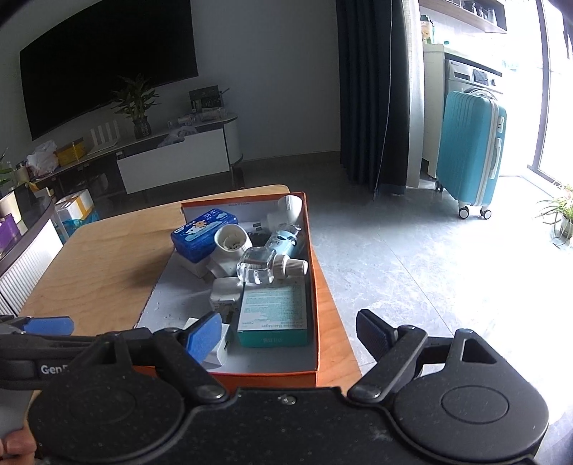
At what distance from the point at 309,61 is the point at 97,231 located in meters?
1.413

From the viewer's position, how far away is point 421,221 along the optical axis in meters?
1.065

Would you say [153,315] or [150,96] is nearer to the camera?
[153,315]

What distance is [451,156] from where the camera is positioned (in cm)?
106.2

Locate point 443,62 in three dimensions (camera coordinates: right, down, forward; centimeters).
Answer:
(82.6, -101.5, 96.8)

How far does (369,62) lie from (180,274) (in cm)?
117.4

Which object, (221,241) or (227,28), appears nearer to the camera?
(221,241)

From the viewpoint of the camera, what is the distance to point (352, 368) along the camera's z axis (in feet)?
0.728

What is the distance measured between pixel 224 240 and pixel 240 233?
2.3 centimetres

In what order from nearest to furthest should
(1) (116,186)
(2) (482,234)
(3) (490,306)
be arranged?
(3) (490,306) → (2) (482,234) → (1) (116,186)

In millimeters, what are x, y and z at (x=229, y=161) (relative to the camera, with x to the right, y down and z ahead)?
(-287, -443, 1228)

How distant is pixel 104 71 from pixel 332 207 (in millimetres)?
1544

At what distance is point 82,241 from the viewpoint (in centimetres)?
46.6

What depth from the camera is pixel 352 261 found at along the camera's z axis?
89.8 centimetres

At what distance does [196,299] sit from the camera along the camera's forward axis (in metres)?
0.304

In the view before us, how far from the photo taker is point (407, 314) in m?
0.704

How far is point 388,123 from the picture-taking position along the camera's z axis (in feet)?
3.327

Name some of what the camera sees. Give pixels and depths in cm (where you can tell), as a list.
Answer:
- white plug-in vaporizer [231, 247]: 32.8 cm
- white adapter cube [220, 349]
- clear bottle [263, 268]
- white charger [224, 292]: 27.3 cm
- teal suitcase [471, 150]: 87.9 cm
- teal carton [274, 318]: 23.9 cm
